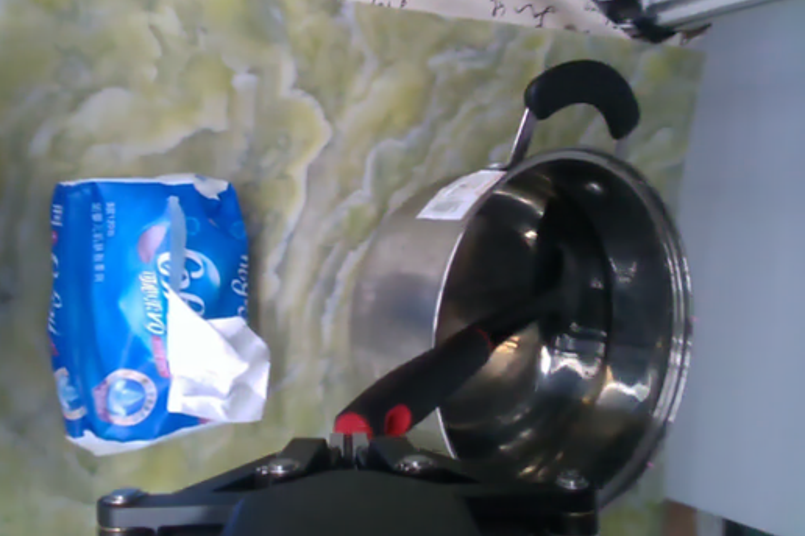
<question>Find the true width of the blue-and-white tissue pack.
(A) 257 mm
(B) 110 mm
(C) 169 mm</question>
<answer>B</answer>
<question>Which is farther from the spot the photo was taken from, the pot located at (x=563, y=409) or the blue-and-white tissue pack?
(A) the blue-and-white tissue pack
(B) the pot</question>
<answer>B</answer>
